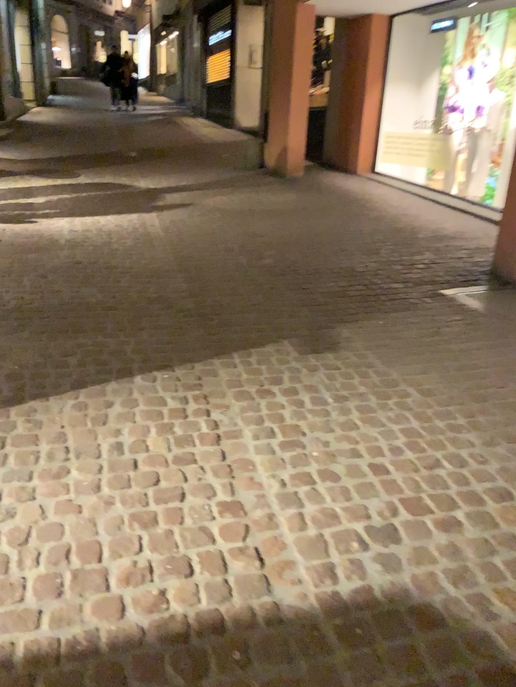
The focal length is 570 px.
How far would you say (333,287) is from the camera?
167 inches

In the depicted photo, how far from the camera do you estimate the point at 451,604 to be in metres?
1.66

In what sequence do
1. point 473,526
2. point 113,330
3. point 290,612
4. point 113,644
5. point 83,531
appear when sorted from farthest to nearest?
point 113,330
point 473,526
point 83,531
point 290,612
point 113,644

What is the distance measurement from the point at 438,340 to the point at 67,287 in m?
2.44

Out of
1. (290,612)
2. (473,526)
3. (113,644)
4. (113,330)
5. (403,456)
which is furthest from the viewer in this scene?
(113,330)

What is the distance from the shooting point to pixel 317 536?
1876 mm

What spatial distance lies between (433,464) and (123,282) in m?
2.59

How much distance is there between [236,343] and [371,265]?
6.54ft

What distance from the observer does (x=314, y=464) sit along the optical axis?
2.24m

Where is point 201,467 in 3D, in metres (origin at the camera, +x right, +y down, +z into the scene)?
(-0.21, 0.50, 2.19)

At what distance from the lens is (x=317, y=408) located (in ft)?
8.64

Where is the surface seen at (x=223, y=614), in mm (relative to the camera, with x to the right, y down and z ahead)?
(-93, 769, 1577)

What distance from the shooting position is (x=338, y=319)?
12.0 ft

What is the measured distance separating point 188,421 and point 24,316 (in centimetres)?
148

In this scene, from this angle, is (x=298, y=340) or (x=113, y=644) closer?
(x=113, y=644)

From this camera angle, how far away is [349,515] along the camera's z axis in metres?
1.98

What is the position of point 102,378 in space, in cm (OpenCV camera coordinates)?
(-75, 20, 276)

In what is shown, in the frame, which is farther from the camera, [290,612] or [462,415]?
[462,415]

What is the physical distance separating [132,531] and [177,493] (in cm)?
23

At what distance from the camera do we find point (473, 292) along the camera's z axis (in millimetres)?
4266

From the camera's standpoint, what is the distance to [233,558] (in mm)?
1771

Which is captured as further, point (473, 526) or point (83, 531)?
point (473, 526)

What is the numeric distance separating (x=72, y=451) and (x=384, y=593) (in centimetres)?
125
